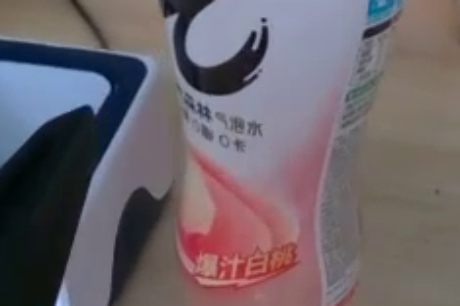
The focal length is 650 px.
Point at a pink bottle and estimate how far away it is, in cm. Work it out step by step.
Pixel: (269, 93)
Edge pixels: (175, 67), (382, 67)
Size in pixels = 382 - 175 = 207 px
True size ≈ 5.3 cm
Distance from the camera = focal length × true size / size in pixels = 650 × 5.3 / 207 = 16.6 cm
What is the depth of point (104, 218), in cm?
22.1
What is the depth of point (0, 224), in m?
0.09
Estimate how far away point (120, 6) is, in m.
0.46
